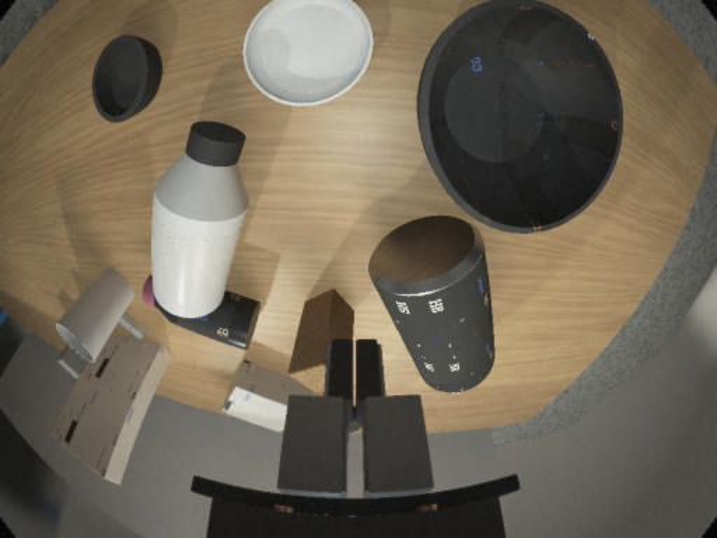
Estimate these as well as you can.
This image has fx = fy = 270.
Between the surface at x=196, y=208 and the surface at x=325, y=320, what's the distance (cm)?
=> approximately 11.1 cm
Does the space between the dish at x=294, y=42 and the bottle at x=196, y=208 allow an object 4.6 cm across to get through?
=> no
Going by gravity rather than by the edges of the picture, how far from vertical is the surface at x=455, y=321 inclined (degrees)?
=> approximately 80°
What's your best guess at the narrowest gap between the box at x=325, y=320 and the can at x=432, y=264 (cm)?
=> approximately 3.6 cm
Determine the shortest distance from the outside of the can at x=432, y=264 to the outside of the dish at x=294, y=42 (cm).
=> approximately 8.6 cm
